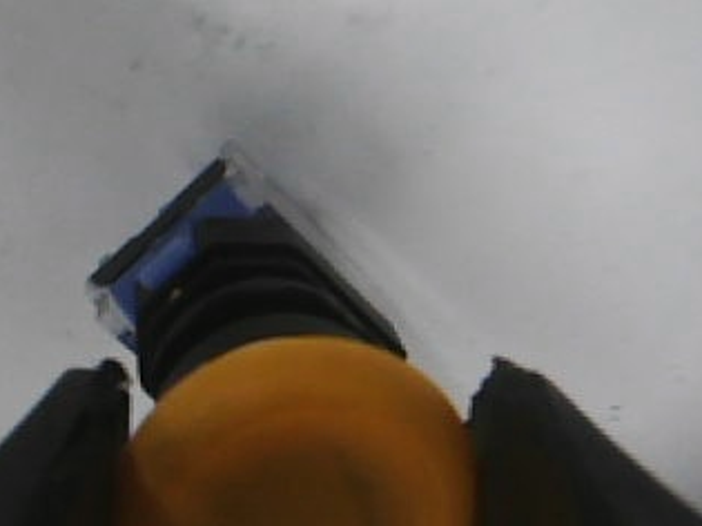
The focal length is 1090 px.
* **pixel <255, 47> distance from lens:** 185 millimetres.
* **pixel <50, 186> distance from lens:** 187 millimetres.
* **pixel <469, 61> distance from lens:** 192 millimetres.
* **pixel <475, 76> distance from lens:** 193 millimetres.
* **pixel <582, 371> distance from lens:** 218 millimetres.
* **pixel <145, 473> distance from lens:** 110 millimetres.
